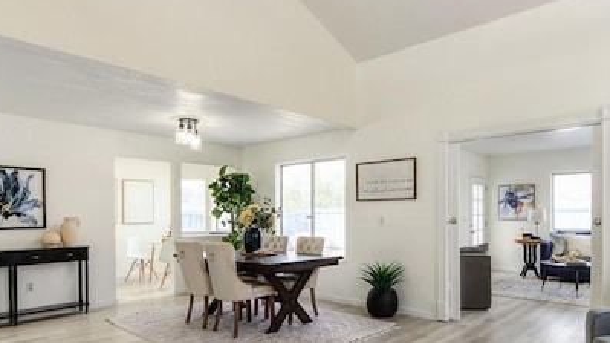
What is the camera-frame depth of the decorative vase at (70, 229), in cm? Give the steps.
Edge pixels: (69, 216), (69, 246)
Real size across the view ≈ 37.1 cm
Size in the image = 246 − 216 = 30 px
Focal length ≈ 400 px
Depth = focal length × real size ÷ size in the image = 400 × 37.1 ÷ 30 = 494.7 cm
